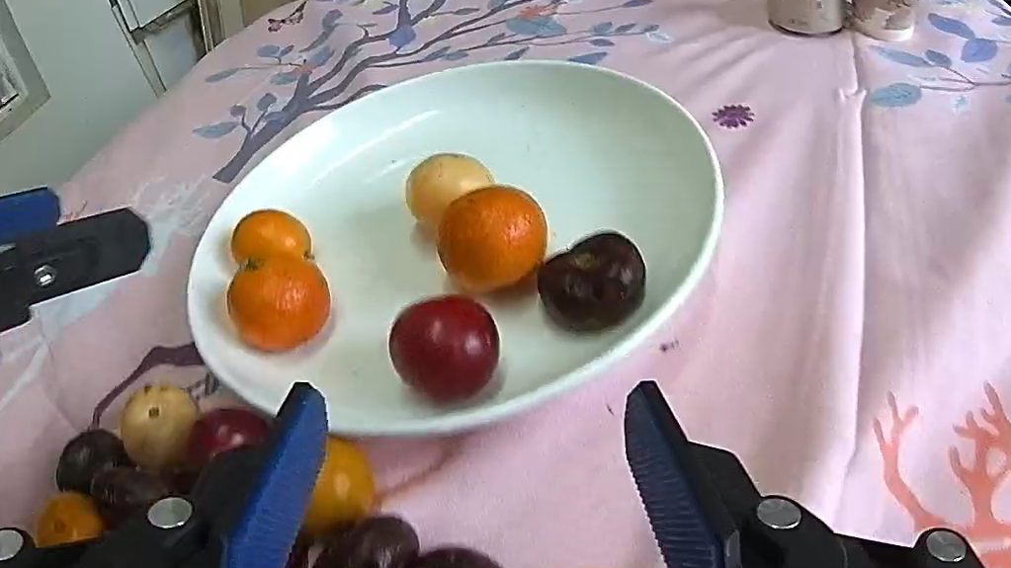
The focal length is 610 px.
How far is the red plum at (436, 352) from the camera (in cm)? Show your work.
Physical span ≈ 3.8 cm
Endpoints: (392, 361), (498, 340)
Span in pixels = √((498 − 392)² + (361 − 340)²) = 108 px
Depth = focal length × physical span / span in pixels = 610 × 3.8 / 108 = 21.5 cm
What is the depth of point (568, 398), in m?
0.22
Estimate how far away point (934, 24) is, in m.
0.36
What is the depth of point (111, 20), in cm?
126.1
